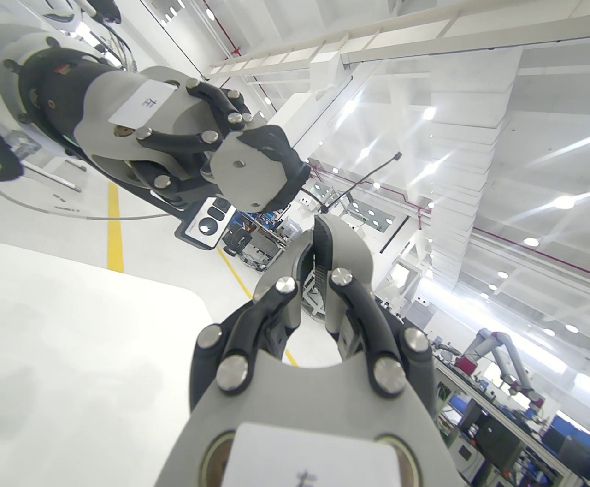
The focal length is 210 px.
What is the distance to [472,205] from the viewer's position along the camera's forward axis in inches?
169.92

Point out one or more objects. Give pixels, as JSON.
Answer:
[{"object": "zip tie", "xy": [370, 173]}]

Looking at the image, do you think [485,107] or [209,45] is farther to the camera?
[209,45]

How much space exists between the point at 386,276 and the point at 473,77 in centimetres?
538.6

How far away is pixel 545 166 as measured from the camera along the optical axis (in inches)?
125.41

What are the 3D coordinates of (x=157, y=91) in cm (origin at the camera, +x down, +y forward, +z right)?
(-9.0, 13.5, -10.2)

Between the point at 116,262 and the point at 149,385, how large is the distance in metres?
1.702

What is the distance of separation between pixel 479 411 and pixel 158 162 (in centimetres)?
363.6

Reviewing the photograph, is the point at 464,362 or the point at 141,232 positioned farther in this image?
the point at 464,362

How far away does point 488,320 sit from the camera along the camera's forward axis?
5.681 m

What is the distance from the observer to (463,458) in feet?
6.656

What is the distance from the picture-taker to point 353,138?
5.653m

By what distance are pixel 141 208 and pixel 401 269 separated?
22.491 ft

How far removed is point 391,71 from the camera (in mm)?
3691

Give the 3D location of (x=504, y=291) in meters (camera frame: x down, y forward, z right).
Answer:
(1.718, 5.570, 5.202)

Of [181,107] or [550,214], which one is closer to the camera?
[181,107]

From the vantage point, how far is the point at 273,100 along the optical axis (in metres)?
6.597

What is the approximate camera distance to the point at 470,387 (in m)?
2.330
